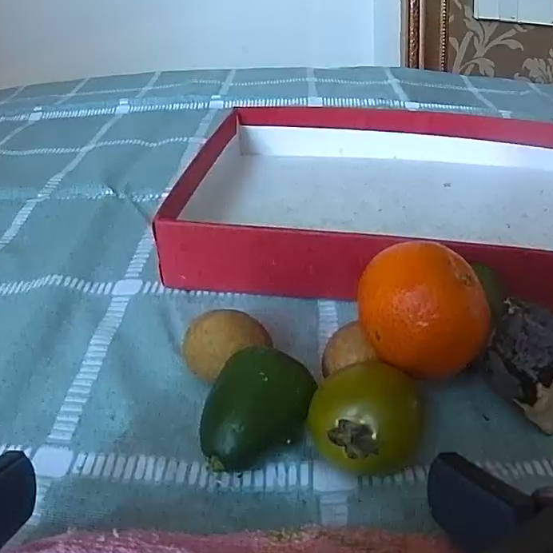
Suppose the avocado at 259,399 is moved to where the big orange at 423,305 now sits. Which way does it go in the image, left or right?
Right

Which piece, right or left, would the big orange at 423,305 land in if the picture were sliced top to bottom at a point between the big orange at 423,305 and the avocado?
Right

